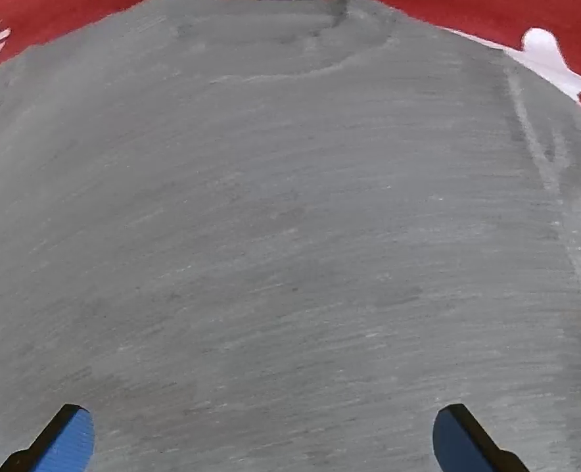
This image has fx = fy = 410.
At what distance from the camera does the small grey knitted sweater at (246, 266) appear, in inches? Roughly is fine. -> About 7 inches
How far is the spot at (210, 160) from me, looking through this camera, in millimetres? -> About 187 millimetres
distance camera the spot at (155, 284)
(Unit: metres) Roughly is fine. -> About 0.16 metres
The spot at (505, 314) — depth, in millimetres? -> About 164 millimetres
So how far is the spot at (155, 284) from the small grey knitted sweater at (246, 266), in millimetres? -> About 40 millimetres
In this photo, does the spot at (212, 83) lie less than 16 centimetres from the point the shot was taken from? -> No
